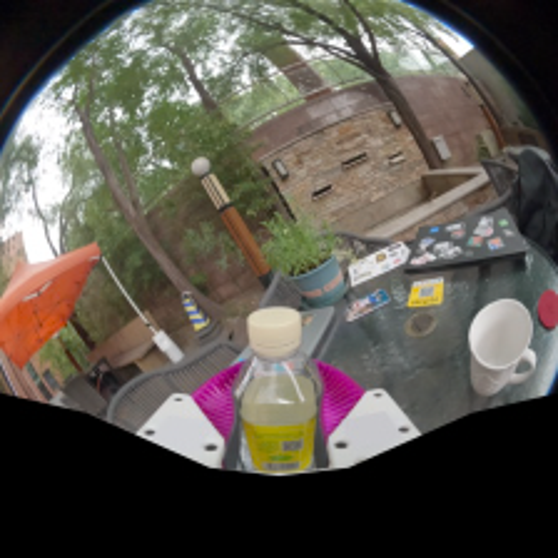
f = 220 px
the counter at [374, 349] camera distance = 0.35 m
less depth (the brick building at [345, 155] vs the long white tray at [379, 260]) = the long white tray
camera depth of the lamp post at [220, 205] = 2.45 m
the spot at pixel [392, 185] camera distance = 2.76 m
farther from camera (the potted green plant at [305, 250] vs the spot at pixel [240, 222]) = the spot at pixel [240, 222]
